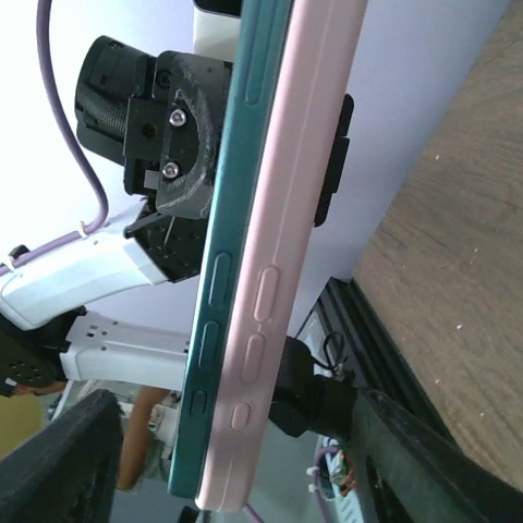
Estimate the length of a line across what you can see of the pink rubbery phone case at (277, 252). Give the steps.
Physical size ≈ 1.2 cm
Edges: (245, 245), (303, 258)
Apparent size = sqrt((303 - 245)^2 + (258 - 245)^2) = 59 px
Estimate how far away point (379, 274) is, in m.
0.584
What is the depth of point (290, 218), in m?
0.083
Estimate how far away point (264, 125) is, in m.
0.078
